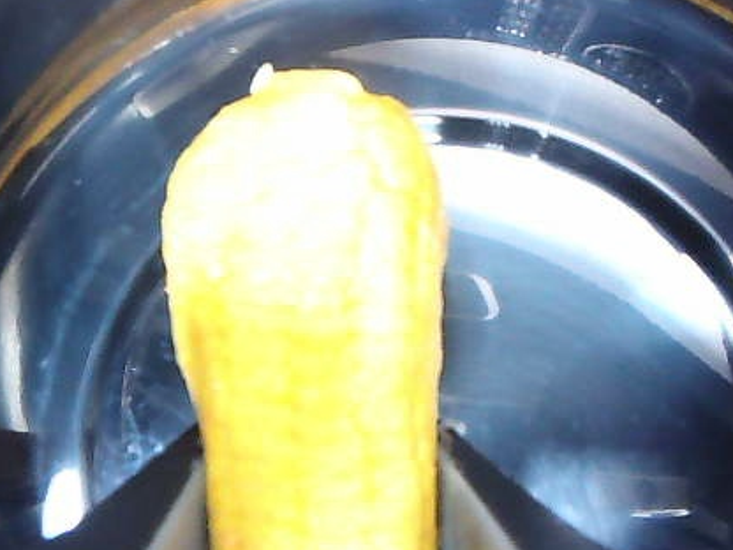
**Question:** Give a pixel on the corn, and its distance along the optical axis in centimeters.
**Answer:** (309, 397), 10 cm

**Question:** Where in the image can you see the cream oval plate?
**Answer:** There isn't a cream oval plate in this view.

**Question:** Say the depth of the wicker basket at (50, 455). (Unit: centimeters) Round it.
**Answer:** This image doesn't seem to have a wicker basket in it.

